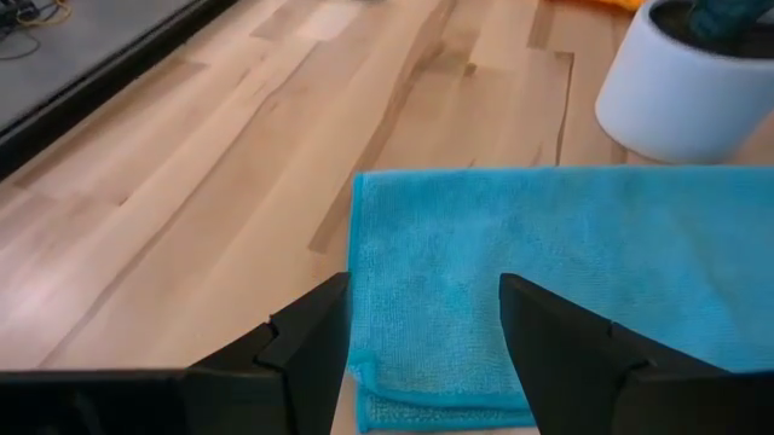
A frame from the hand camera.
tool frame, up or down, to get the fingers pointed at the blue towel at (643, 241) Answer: down
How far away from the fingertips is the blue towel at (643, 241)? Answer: approx. 17.1 centimetres
